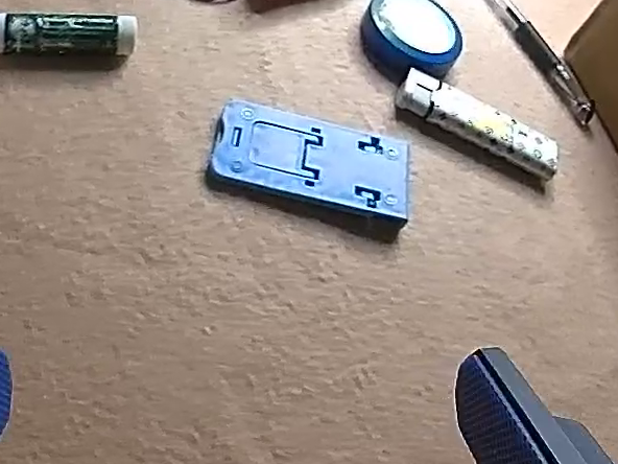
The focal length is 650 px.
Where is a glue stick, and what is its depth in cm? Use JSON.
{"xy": [49, 36], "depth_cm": 25.5}
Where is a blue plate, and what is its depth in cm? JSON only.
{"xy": [309, 169], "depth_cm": 25.5}
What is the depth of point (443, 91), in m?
0.293
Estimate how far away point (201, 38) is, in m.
0.289
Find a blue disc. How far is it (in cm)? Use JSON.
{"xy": [411, 30], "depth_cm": 30.8}
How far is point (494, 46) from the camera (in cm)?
34.1
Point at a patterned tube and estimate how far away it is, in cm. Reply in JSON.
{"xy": [476, 123], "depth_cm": 28.6}
